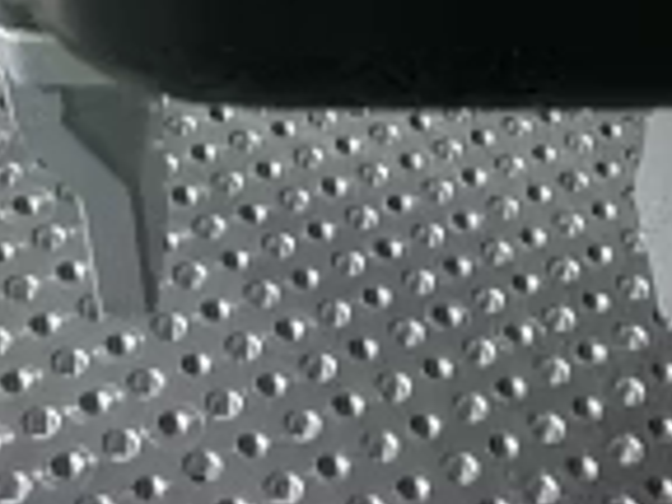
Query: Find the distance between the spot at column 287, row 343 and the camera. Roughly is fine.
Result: 37 cm
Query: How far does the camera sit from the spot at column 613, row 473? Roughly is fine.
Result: 36 cm
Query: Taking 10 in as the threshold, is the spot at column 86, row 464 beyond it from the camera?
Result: yes
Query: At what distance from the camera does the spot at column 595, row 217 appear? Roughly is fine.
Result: 43 cm
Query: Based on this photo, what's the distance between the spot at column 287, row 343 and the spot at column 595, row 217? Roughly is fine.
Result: 11 cm
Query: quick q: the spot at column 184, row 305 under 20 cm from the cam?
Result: no
